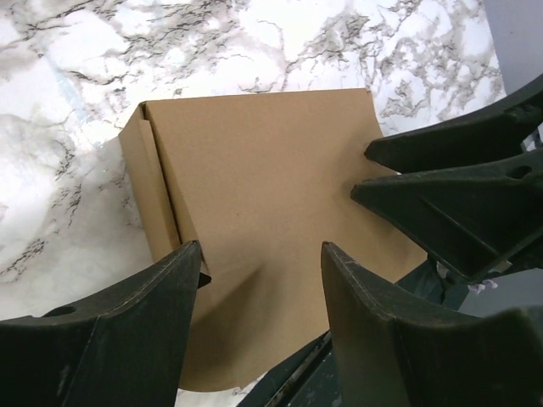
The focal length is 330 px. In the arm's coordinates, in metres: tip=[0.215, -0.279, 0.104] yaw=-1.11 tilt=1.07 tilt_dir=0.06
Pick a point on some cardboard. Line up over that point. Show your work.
Cardboard: pixel (253, 177)
Where the gripper would land: (242, 247)
Gap right in the picture ≈ 0.011 m
Gap up in the picture ≈ 0.036 m
Picture right, in the arm's axes = (cos(yaw), sin(yaw)) = (cos(-1.11), sin(-1.11)) = (0.445, -0.896)
Picture up, in the arm's axes = (-sin(yaw), cos(yaw)) = (0.896, 0.445)
Move = gap right · picture right + gap up · picture up = 0.011 · (0.445, -0.896) + 0.036 · (0.896, 0.445) = (0.037, 0.006) m
New position = tip + move = (0.215, -0.279) + (0.037, 0.006) = (0.252, -0.273) m
Distance to move = √(0.037² + 0.006²) = 0.037 m
Lined up already (within 0.02 m)? 0.037 ≥ 0.02, so no
